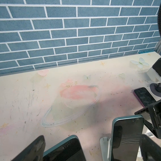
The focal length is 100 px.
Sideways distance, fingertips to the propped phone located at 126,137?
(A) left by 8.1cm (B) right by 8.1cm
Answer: (B) right by 8.1cm
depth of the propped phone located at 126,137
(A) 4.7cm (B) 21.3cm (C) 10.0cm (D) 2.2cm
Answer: (B) 21.3cm
